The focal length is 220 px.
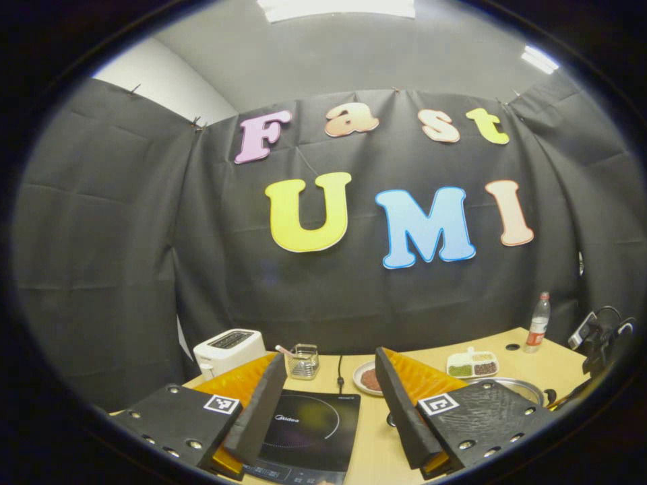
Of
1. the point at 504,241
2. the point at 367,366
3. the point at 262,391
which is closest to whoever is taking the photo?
the point at 262,391

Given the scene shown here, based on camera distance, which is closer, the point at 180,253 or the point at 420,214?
the point at 420,214

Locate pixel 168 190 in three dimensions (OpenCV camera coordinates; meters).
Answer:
(-0.812, -0.306, 0.879)

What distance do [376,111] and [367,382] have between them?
1299mm

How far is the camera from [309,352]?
653mm

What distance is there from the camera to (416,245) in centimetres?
75.2

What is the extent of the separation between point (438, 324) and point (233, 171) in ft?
3.955

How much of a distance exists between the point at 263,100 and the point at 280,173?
2.248 meters

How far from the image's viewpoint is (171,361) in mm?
641

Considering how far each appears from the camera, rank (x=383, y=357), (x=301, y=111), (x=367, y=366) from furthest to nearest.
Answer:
(x=301, y=111) → (x=367, y=366) → (x=383, y=357)

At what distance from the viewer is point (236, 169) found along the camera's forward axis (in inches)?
37.97

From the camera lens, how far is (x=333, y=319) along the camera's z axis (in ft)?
2.558

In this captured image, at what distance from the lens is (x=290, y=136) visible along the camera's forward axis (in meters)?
0.955

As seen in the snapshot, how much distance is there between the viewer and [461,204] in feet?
2.400

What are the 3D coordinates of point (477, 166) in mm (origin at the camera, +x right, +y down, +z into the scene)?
(688, -394, 731)

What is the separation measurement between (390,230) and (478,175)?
0.521 m

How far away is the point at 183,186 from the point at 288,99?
214.2 centimetres

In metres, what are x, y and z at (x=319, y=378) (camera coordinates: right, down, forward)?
(-0.020, 0.497, 0.567)

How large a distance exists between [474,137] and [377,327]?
1.104 meters

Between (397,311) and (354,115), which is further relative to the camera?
(354,115)

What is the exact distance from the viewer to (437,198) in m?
0.758

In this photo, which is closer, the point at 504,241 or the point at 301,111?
the point at 504,241

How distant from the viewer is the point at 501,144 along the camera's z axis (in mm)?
707
